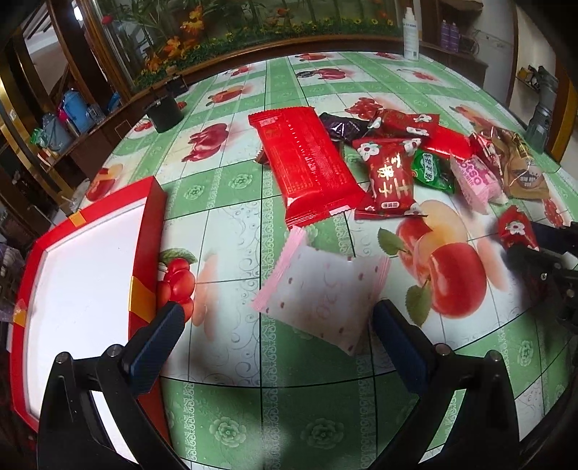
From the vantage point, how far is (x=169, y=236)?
177mm

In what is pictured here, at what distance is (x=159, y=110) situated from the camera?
29.4 cm

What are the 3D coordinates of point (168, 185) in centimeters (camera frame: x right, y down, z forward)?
(-12.2, -5.7, 22.1)

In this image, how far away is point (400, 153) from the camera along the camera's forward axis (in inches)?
4.80

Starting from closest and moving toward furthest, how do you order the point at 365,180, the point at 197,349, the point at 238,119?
the point at 197,349 → the point at 365,180 → the point at 238,119

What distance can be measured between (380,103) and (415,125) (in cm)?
12.2

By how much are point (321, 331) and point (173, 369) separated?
97 millimetres

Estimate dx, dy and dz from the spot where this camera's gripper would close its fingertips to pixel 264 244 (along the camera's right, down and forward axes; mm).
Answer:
(-10, -30, 21)

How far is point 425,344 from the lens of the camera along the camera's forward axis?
2.54 inches

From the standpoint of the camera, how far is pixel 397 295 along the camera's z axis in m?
0.113

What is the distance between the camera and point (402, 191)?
0.125m

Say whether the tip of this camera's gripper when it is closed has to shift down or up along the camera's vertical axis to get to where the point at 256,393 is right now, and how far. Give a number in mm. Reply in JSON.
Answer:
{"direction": "down", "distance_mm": 50}

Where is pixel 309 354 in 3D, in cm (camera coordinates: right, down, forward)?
(1.6, 6.2, 10.7)

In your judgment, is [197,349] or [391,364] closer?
[391,364]

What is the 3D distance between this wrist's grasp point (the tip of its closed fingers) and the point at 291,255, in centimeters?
2.6

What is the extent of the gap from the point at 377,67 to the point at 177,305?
529 mm

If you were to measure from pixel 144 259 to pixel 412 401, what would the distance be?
194mm

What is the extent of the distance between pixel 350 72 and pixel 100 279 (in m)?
0.509

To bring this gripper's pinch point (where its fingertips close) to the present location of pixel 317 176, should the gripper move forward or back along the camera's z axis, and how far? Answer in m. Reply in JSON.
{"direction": "forward", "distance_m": 0.022}

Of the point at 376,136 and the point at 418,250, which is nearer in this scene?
the point at 418,250

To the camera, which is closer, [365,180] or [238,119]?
[365,180]

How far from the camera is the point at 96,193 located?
263mm

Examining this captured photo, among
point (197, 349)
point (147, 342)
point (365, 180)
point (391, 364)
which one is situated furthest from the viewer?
point (365, 180)

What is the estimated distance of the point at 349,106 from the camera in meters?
0.239

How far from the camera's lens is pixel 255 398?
0.098 meters

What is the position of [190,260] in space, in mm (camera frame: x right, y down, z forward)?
(-66, 17, 158)

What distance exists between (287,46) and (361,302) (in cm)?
127.2
